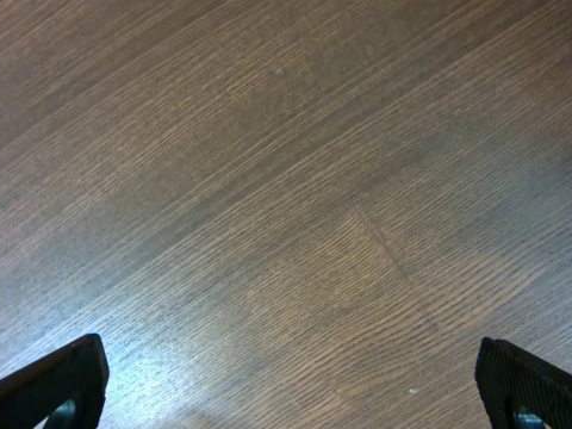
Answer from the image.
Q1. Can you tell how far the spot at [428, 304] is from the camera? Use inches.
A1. 9.5 in

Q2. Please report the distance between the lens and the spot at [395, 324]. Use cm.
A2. 24.2 cm

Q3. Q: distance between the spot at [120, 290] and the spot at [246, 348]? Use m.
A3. 0.096 m

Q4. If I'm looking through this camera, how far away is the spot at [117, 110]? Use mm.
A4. 283 mm

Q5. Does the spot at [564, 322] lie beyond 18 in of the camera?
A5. no

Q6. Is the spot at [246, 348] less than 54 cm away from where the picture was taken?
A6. yes

